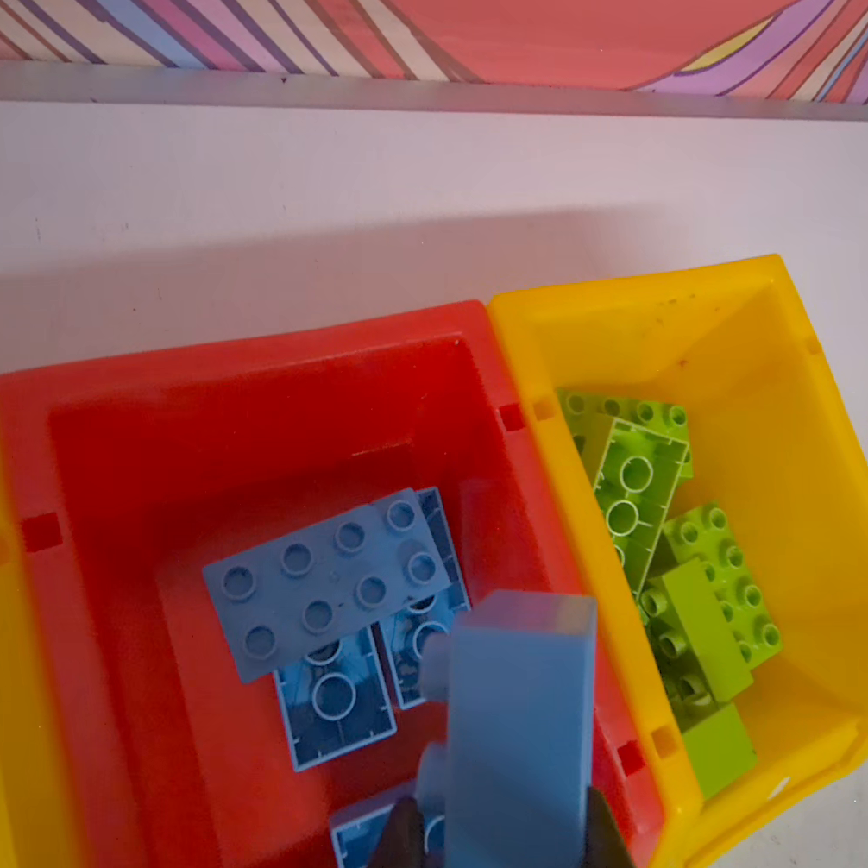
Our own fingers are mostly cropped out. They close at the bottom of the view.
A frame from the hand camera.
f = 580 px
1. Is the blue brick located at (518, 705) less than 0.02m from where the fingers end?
No.
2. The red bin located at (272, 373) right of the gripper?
No.
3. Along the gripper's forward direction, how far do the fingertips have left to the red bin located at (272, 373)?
About 84mm along the axis.
